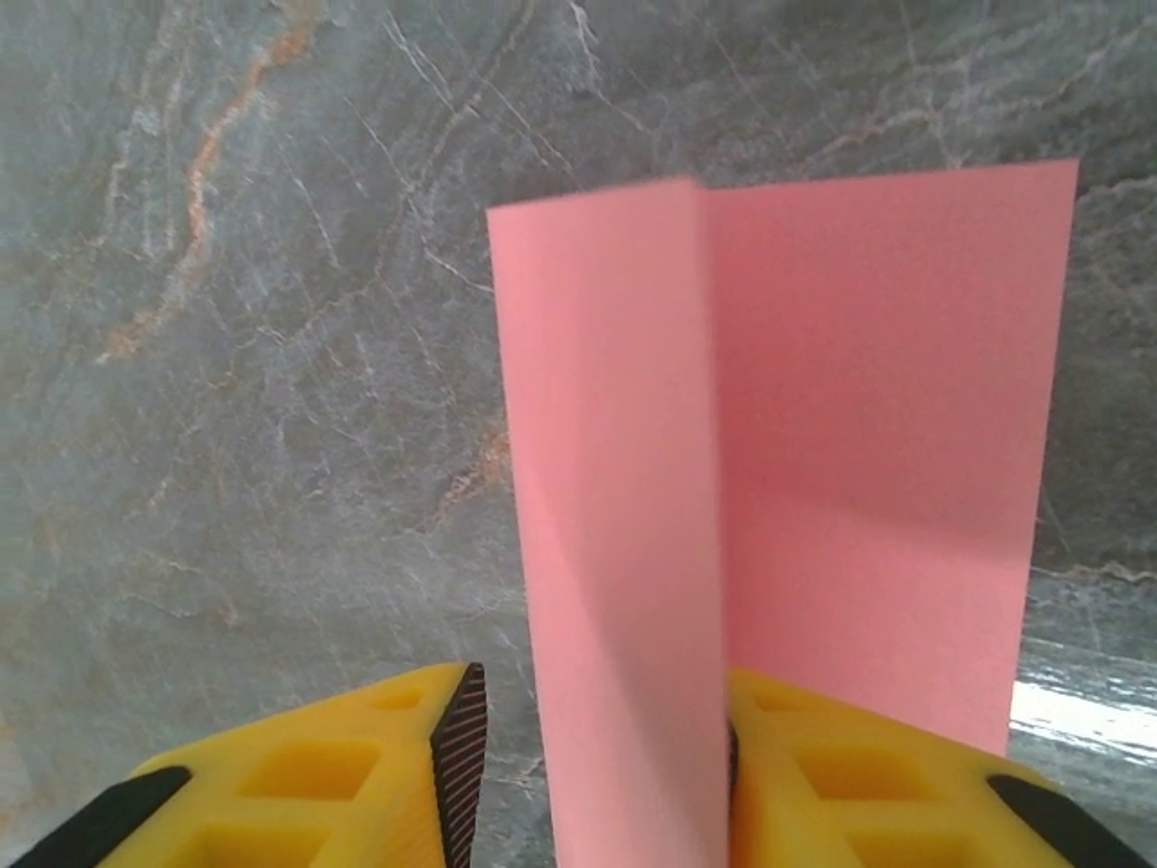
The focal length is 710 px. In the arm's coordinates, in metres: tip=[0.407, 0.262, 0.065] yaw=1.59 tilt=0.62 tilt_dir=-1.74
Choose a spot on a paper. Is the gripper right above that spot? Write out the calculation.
Paper: at (778, 389)
Spot straight below the gripper: (720, 565)
Gap right in the image ≈ 0.007 m
Gap up in the image ≈ 0.033 m
Image right, in the arm's axes = (cos(yaw), sin(yaw)) = (cos(1.59), sin(1.59)) = (-0.019, 1.000)
Image up, in the arm's axes = (-sin(yaw), cos(yaw)) = (-1.000, -0.019)
Move = gap right × image right + gap up × image up = 0.007 × (-0.019, 1.000) + 0.033 × (-1.000, -0.019) = (-0.033, 0.006) m
Goal = tip + move = (0.407, 0.262) + (-0.033, 0.006) = (0.374, 0.268) m
Distance to move = √((-0.033)² + 0.006²) = 0.034 m
Lined up (within 0.02 m)? 0.034 ≥ 0.02, so no
